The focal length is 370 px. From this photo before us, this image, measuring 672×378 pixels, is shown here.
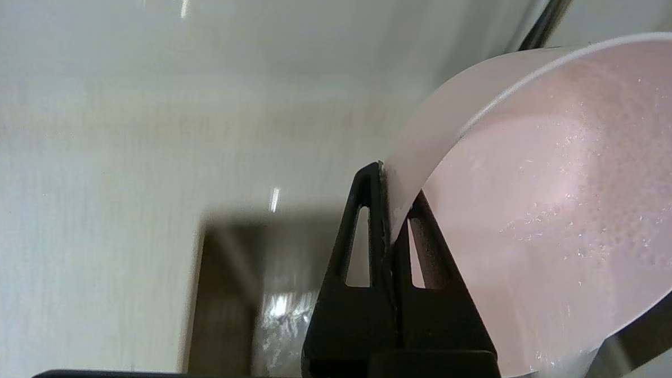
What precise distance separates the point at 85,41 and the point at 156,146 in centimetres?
10.2

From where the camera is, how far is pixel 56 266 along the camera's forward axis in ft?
0.95

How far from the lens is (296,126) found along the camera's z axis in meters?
0.36

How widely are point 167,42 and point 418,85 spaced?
0.812 ft

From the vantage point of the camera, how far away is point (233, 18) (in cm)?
32.3

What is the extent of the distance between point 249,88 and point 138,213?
158 millimetres

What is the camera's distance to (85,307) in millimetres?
275

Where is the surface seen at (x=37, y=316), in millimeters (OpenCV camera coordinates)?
(-227, 97, 280)

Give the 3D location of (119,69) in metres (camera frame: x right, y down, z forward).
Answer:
(-0.201, -0.111, 0.344)

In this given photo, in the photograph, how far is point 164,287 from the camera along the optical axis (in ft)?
0.96

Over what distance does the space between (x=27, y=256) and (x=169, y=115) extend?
16.6 cm

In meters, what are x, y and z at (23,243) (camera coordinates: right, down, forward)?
(-0.261, 0.046, 0.309)

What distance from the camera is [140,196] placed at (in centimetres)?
32.2

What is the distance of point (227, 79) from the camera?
0.36 meters

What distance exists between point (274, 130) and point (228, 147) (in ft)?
0.15

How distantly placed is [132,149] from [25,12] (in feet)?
0.44

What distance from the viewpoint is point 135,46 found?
32.6cm

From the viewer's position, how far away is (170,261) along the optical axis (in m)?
0.30
